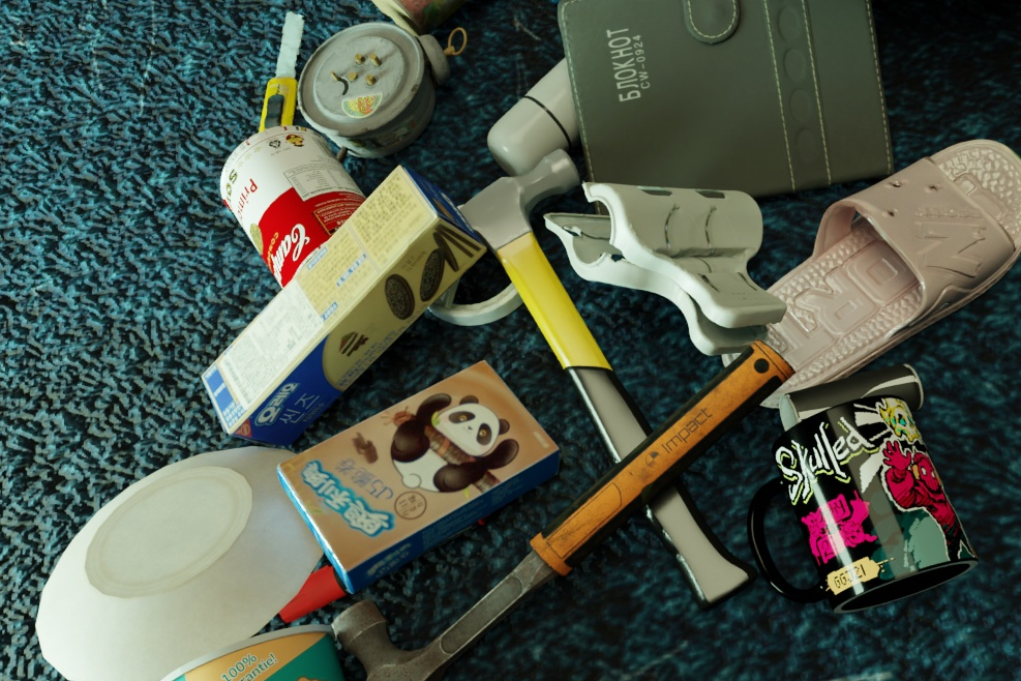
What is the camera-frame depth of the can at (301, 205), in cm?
68.1
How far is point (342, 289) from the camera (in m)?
0.603
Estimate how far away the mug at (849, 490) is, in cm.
54.4
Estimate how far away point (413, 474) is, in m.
0.576
